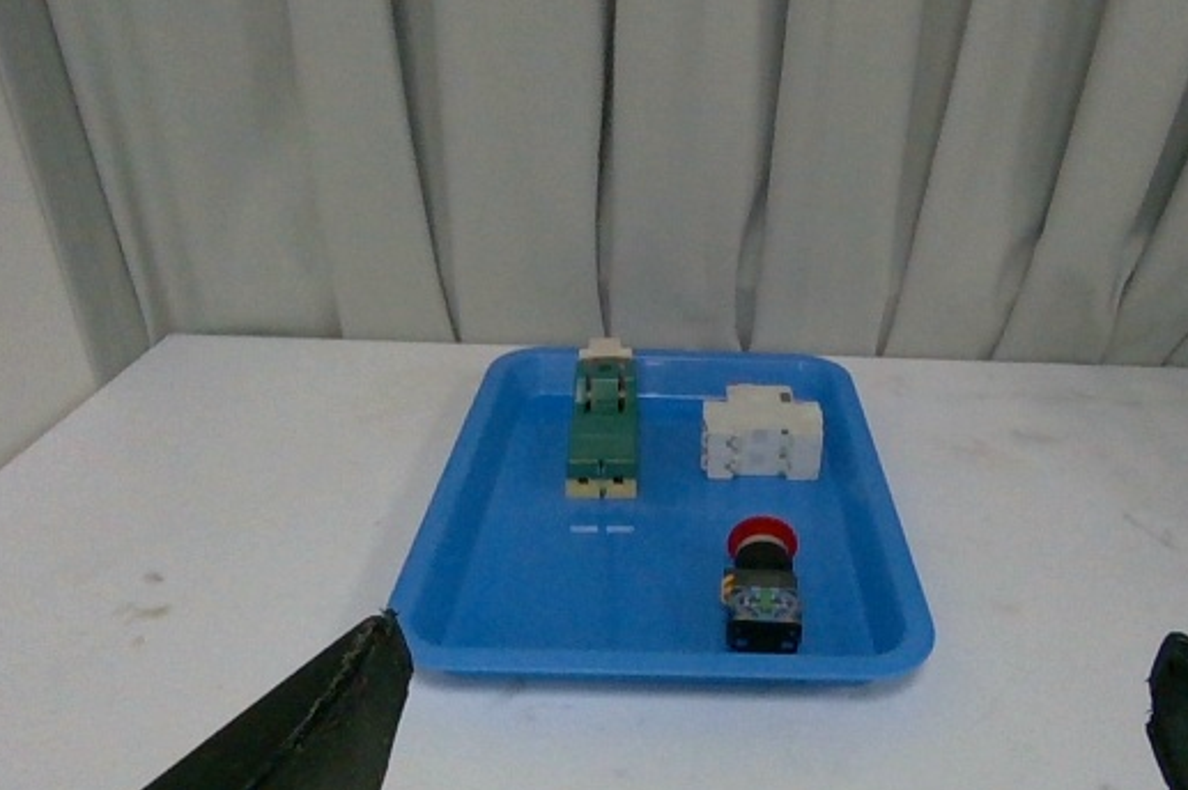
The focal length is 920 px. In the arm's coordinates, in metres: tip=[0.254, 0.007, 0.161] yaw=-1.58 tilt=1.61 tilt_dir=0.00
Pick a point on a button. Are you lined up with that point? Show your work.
Button: pixel (764, 591)
Spot straight below the gripper: below the picture
Gap right in the picture ≈ 0.038 m
Gap up in the picture ≈ 0.282 m
Picture right, in the arm's axes = (cos(yaw), sin(yaw)) = (cos(-1.58), sin(-1.58)) = (-0.009, -1.000)
Picture up, in the arm's axes = (-sin(yaw), cos(yaw)) = (1.000, -0.009)
Move = gap right × picture right + gap up × picture up = 0.038 × (-0.009, -1.000) + 0.282 × (1.000, -0.009) = (0.282, -0.041) m
Goal = tip + move = (0.254, 0.007) + (0.282, -0.041) = (0.536, -0.034) m
Distance to move = √(0.282² + (-0.041)²) = 0.285 m
Lined up (within 0.02 m)? 0.285 ≥ 0.02, so no
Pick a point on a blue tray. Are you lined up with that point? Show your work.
Blue tray: pixel (499, 582)
Spot straight below the gripper: below the picture
Gap right in the picture ≈ -0.100 m
Gap up in the picture ≈ 0.322 m
Picture right, in the arm's axes = (cos(yaw), sin(yaw)) = (cos(-1.58), sin(-1.58)) = (-0.009, -1.000)
Picture up, in the arm's axes = (-sin(yaw), cos(yaw)) = (1.000, -0.009)
Move = gap right × picture right + gap up × picture up = -0.100 × (-0.009, -1.000) + 0.322 × (1.000, -0.009) = (0.323, 0.097) m
Goal = tip + move = (0.254, 0.007) + (0.323, 0.097) = (0.577, 0.104) m
Distance to move = √(0.323² + 0.097²) = 0.337 m
Lined up (within 0.02 m)? 0.337 ≥ 0.02, so no
